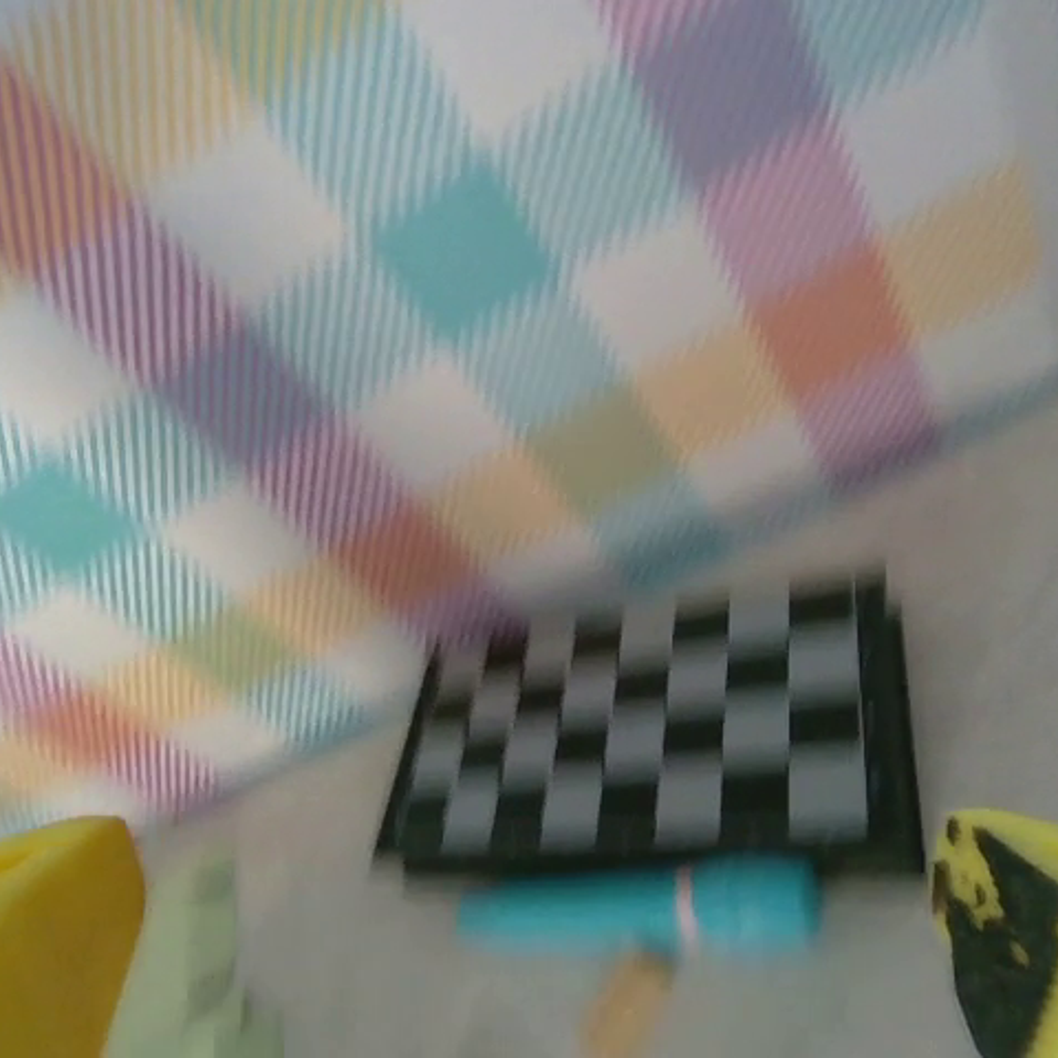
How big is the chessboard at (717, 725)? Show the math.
Real size ≈ 34.8 cm
Edges: (410, 727), (906, 725)
Size in the image = sqrt((906 - 410)^2 + (727 - 725)^2) = 496 px
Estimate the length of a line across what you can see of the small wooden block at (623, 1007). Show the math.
Real size ≈ 3.5 cm
Edges: (599, 997), (655, 1021)
Size in the image = sqrt((655 - 599)^2 + (1021 - 997)^2) = 61 px
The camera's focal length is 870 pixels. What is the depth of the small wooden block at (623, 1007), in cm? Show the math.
Distance from the camera = focal length * real size / size in the image = 870 * 3.5 / 61 = 49.9 cm
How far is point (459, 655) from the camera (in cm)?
68.7
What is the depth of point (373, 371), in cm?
55.9
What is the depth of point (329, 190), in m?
0.484
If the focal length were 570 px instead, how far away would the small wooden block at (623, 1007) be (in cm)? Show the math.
Distance from the camera = focal length * real size / size in the image = 570 * 3.5 / 61 = 32.7 cm
